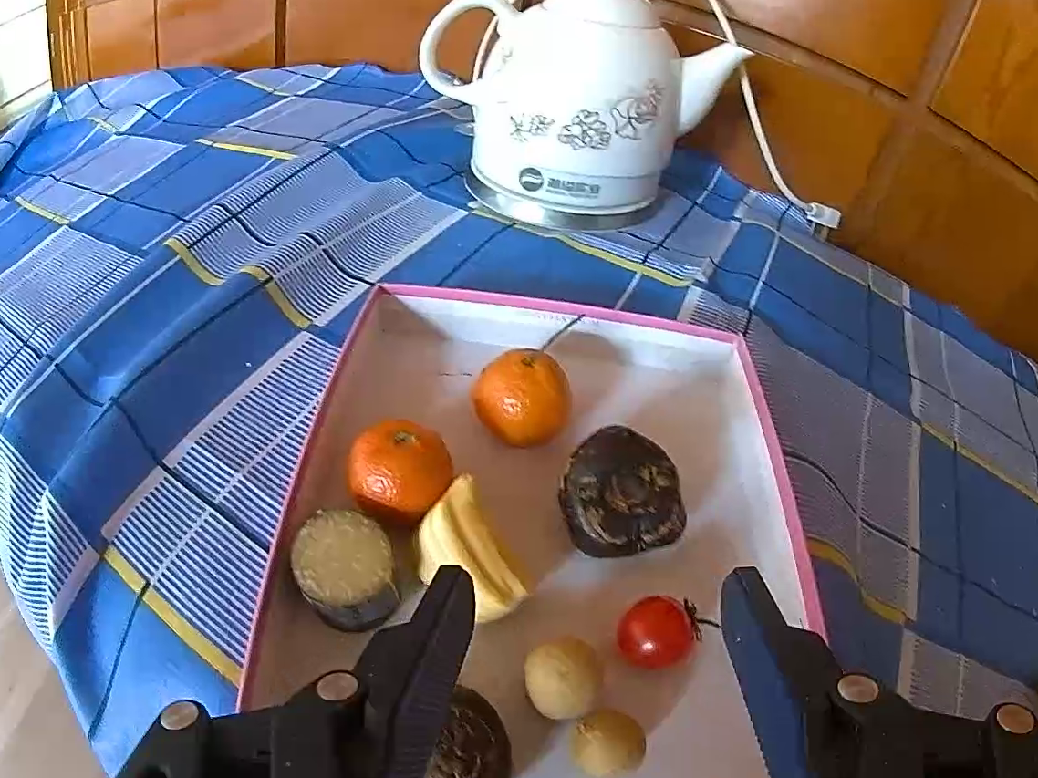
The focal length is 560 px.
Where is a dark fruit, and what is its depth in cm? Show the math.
Position in the image: (621, 492)
Edges: (602, 427), (637, 554)
Apparent span = sqrt((637 - 602)**2 + (554 - 427)**2) = 132 px
True span ~ 4.9 cm
Depth = focal length * true span / apparent span = 560 * 4.9 / 132 = 20.8 cm
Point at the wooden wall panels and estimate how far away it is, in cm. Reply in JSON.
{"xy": [1012, 67], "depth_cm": 31.2}
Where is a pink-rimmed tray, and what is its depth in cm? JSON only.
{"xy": [763, 436], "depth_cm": 24.2}
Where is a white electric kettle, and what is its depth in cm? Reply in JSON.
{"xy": [589, 108], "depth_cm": 31.3}
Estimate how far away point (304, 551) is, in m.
0.159
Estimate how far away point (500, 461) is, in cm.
23.3
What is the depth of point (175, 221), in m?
0.307
